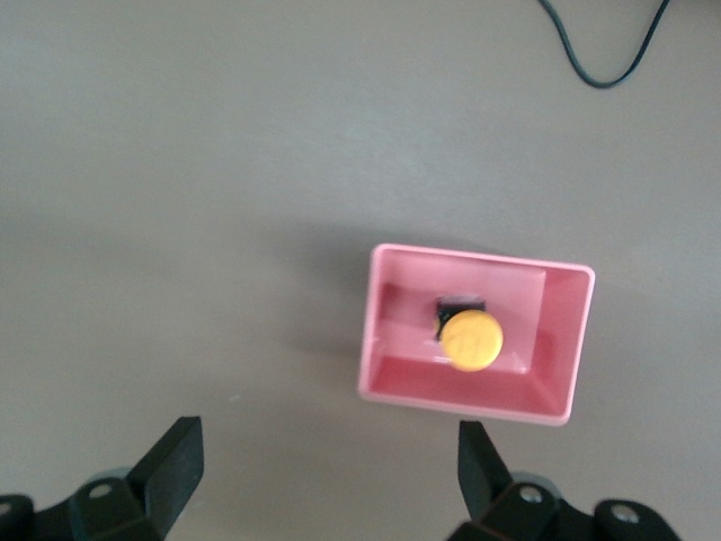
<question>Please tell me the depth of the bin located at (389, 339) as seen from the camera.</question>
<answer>36.7 centimetres</answer>
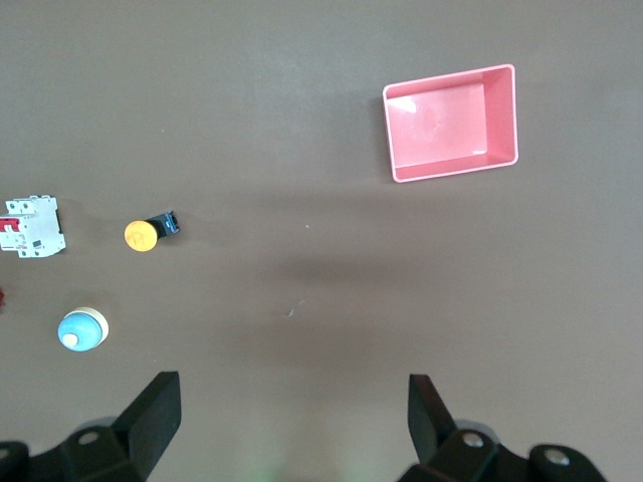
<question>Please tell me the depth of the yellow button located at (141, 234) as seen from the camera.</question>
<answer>47.2 centimetres</answer>
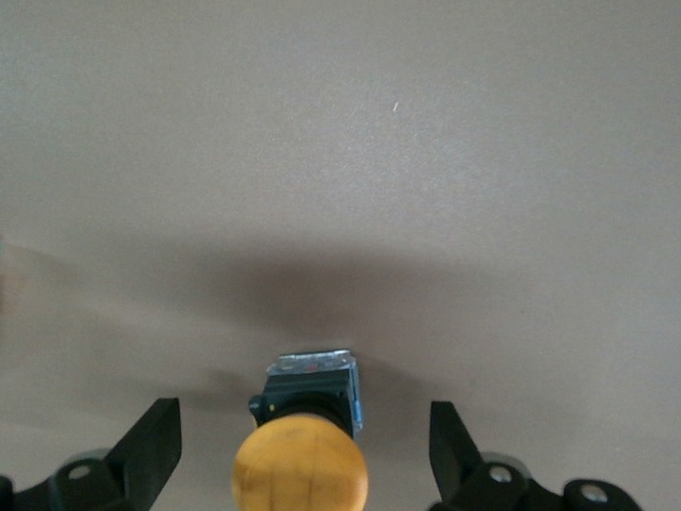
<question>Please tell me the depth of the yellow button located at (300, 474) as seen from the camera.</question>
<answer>12.2 centimetres</answer>
